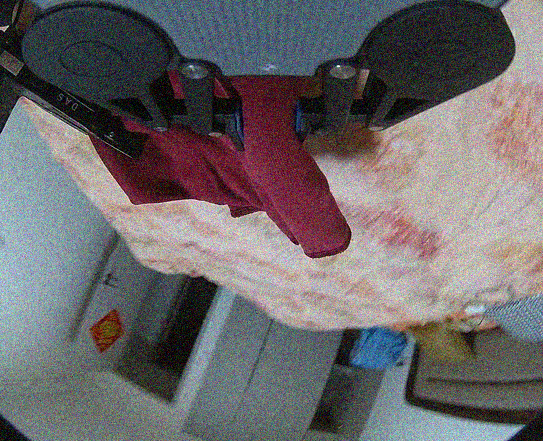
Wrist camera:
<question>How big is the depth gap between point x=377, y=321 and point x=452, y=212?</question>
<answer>Roughly 0.7 m</answer>
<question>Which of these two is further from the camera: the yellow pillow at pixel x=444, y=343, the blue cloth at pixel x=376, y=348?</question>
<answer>The blue cloth</answer>
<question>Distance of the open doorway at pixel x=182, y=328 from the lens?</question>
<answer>Roughly 3.8 m</answer>
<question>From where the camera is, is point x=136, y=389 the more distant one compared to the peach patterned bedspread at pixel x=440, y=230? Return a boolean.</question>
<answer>True</answer>
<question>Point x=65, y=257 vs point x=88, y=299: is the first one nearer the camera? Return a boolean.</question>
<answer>True</answer>
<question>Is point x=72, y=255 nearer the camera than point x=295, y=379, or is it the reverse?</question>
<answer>Point x=72, y=255</answer>
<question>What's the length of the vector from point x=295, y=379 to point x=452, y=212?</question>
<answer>Roughly 2.7 m</answer>
